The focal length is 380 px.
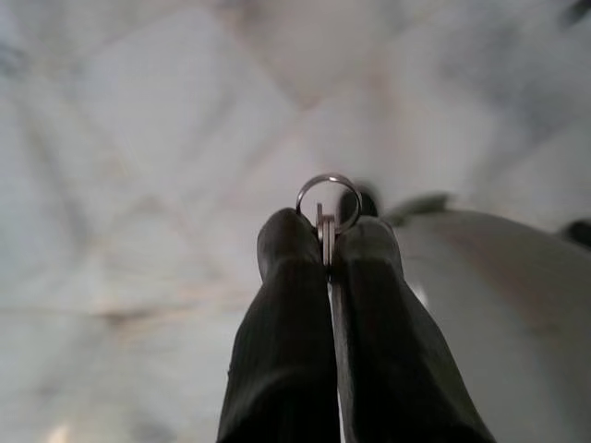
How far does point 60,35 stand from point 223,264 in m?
0.615

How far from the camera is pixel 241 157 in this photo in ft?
2.104

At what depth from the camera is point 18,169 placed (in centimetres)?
81.2

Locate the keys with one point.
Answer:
(327, 208)

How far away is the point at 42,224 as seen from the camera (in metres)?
0.807

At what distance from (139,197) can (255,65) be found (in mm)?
322

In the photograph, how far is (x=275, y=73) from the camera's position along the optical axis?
620mm

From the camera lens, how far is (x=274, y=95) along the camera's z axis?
0.624 m

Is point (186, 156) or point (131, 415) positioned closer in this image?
point (186, 156)

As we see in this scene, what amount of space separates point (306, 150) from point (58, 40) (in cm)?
61.3

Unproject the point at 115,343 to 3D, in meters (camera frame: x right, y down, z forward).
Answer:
(-0.391, 0.266, 0.793)

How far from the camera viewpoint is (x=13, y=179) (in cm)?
81.6

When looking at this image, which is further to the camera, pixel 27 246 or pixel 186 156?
pixel 27 246

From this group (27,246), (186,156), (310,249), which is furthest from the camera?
(27,246)

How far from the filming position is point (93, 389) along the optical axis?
2.728 ft

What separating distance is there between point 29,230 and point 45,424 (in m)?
0.460

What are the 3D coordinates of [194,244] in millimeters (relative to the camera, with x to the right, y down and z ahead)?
(-189, 44, 679)

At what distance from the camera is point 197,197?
66.4 cm
